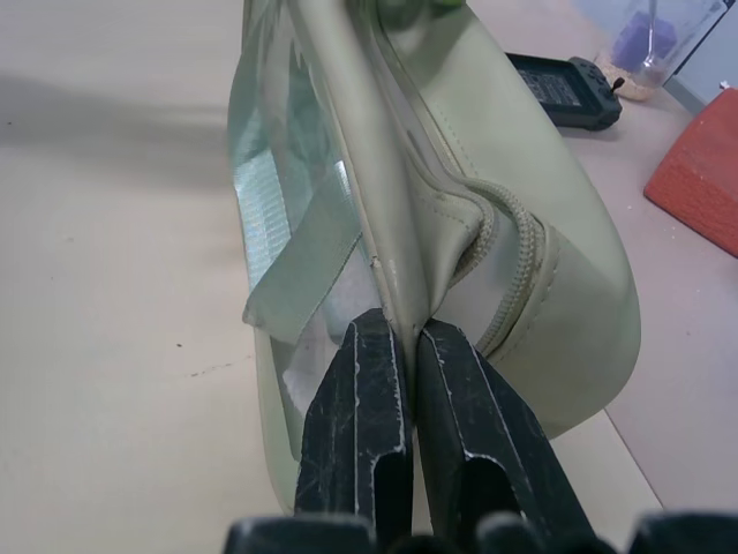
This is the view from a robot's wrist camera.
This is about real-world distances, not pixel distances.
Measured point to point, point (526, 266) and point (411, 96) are 0.080 meters apart.
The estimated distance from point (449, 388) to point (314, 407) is 0.021 meters.
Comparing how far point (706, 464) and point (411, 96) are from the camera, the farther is point (706, 464).
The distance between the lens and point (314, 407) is 0.068 meters.
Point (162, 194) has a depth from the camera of 0.284 meters.
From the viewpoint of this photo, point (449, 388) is 0.070 meters away.
